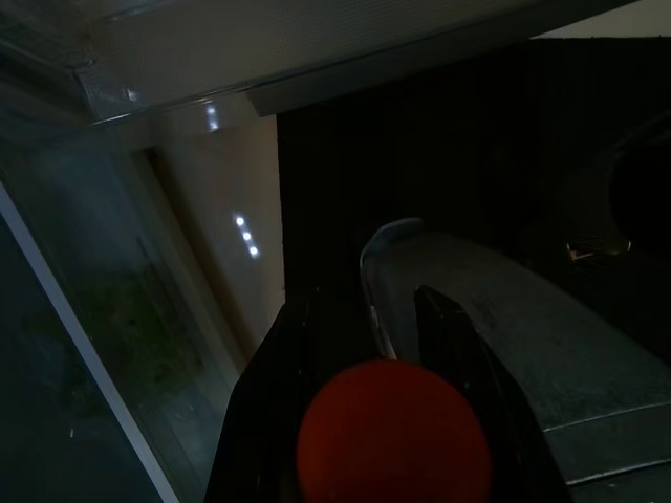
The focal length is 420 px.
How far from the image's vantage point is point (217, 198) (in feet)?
1.75

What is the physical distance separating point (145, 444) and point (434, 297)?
0.30 metres

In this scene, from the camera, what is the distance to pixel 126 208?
1.434ft

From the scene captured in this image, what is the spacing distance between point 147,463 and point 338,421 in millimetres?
318

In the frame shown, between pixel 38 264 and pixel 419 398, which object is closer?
pixel 419 398

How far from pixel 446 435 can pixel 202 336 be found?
0.48 m

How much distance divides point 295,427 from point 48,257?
31.1 cm

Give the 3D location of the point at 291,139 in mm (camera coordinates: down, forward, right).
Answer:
(-144, 540, -60)

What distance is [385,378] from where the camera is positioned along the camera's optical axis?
69 mm

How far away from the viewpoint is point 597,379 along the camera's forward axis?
10.9 centimetres

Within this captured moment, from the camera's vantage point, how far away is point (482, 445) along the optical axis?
2.48 inches

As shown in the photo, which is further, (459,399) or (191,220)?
(191,220)

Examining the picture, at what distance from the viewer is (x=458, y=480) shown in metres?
0.06

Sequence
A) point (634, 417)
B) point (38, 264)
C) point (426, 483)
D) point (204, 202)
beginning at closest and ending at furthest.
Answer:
point (426, 483), point (634, 417), point (38, 264), point (204, 202)

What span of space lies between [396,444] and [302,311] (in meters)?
0.04

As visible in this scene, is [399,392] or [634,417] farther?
[634,417]

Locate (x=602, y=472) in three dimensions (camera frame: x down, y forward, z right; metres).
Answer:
(0.048, 0.091, 0.058)

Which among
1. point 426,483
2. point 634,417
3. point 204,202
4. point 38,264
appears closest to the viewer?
point 426,483

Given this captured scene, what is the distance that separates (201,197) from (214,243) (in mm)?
61

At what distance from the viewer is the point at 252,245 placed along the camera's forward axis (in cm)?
55.6

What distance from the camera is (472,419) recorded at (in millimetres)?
65

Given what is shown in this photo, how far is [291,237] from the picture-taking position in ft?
1.86

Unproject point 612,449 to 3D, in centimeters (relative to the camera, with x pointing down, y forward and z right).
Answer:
(4.5, 9.5, 6.2)
